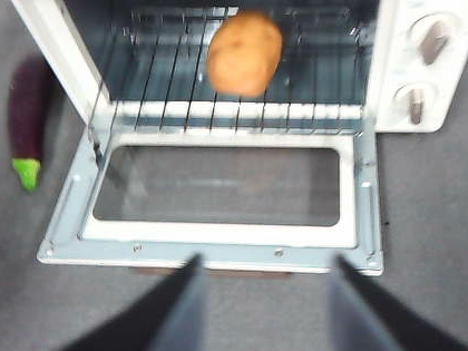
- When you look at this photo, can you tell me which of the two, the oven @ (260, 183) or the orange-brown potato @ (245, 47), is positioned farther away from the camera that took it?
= oven
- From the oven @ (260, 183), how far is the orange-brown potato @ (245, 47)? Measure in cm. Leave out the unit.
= 14.7
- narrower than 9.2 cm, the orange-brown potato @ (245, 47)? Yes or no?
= yes
